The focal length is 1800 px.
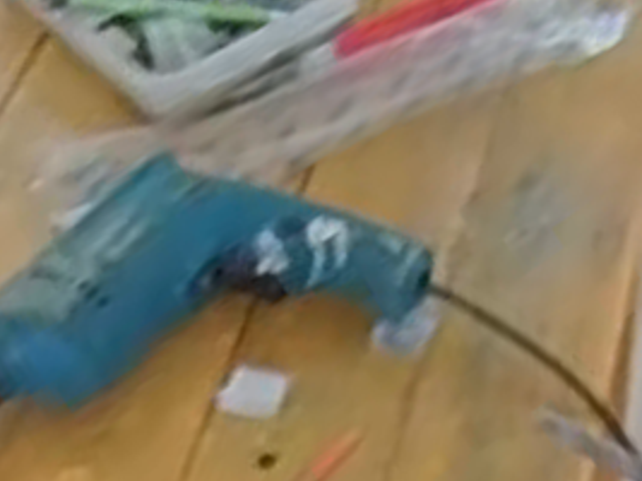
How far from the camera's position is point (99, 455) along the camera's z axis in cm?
90.1

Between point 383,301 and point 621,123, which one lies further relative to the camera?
point 621,123

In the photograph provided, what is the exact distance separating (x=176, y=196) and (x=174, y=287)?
0.055 meters

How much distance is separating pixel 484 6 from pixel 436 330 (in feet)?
0.839

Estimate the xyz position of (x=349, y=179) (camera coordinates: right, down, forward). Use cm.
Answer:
(1.6, -3.5, 103.0)

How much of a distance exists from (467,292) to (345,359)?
0.078 m

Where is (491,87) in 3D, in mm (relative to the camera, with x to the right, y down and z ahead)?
(99, -89, 1048)

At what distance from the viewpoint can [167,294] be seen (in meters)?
0.919

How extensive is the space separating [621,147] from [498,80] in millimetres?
82

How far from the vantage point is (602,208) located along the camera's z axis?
1.010 metres

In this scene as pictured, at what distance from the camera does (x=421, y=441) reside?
2.913 feet

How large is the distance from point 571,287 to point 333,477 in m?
0.172

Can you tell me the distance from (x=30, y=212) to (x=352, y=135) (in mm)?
180

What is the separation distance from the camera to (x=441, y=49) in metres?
1.060

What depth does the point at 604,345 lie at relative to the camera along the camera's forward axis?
924 millimetres

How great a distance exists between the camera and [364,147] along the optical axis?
102.8 cm

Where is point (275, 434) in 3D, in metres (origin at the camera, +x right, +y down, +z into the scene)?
(-0.022, 0.095, 0.903)

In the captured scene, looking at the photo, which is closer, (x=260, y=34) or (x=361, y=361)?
(x=361, y=361)

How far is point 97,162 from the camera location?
1019mm

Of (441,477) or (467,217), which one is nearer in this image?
(441,477)

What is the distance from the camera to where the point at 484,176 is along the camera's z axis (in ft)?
3.382
